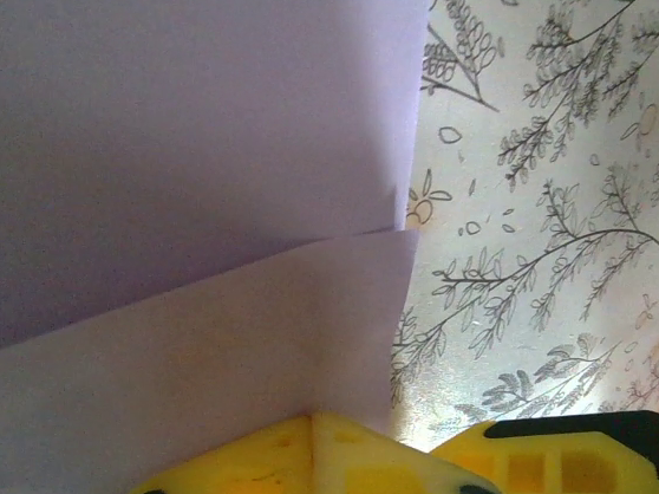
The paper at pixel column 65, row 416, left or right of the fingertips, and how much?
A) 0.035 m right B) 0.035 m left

B) 0.035 m left

